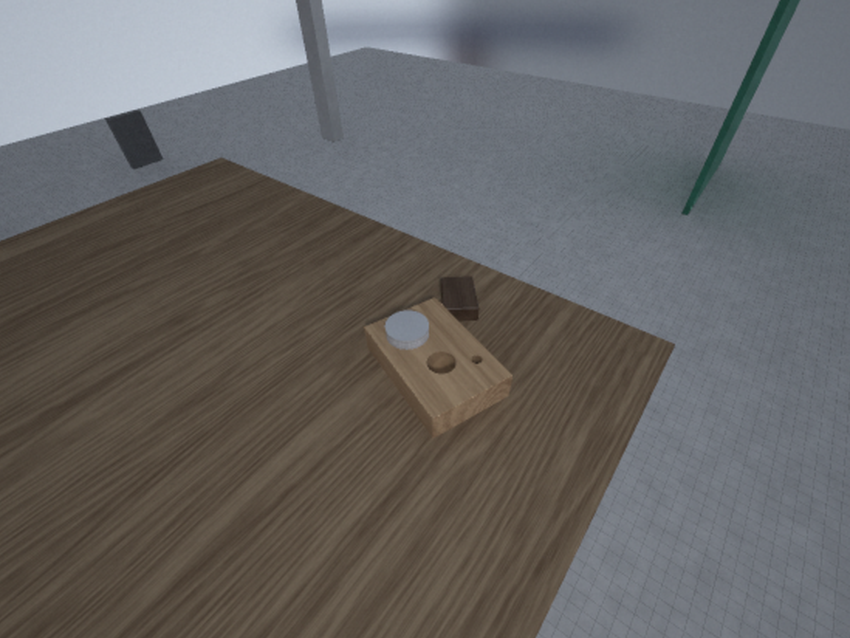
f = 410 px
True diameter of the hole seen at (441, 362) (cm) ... 2.9 cm
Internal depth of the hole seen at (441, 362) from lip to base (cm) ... 2.0 cm
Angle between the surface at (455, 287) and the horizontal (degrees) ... 0°
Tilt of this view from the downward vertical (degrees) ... 47°
